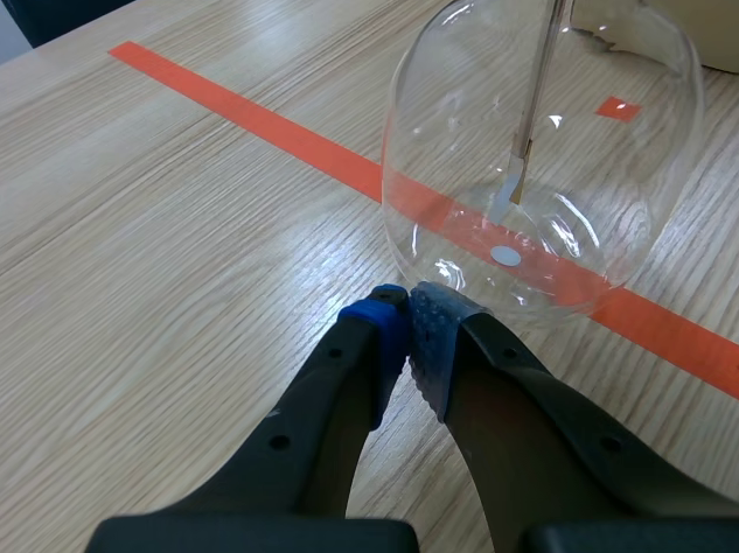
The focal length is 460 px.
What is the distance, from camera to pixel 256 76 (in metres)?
0.292

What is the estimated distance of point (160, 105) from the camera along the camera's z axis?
28.5 centimetres

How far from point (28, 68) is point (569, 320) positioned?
0.400 m

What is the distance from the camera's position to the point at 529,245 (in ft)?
0.615

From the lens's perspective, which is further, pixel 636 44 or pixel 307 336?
pixel 636 44

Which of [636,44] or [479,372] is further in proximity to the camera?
[636,44]

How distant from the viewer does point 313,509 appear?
6.1 cm

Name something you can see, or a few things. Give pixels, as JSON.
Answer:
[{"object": "thin rod", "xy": [537, 90]}]

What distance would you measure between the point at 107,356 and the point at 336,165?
13.4 centimetres

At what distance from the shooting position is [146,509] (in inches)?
5.63

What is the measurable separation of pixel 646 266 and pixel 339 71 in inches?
8.13

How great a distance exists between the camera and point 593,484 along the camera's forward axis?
0.196ft

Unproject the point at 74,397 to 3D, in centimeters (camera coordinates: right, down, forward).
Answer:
(-11.1, 4.5, 17.0)

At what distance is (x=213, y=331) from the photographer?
18.1 centimetres

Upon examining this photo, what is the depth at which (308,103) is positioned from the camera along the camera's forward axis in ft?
0.879

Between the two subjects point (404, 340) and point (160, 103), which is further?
point (160, 103)

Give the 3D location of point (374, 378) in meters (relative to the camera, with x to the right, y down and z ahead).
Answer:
(0.001, 0.023, 0.104)

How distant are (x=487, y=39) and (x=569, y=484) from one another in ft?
0.952
